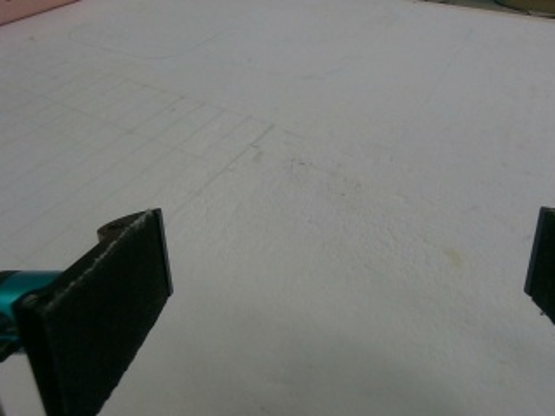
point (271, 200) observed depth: 19 centimeters
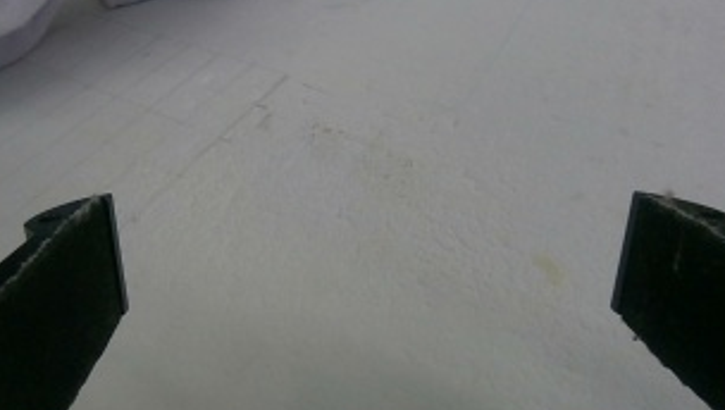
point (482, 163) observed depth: 19 centimeters
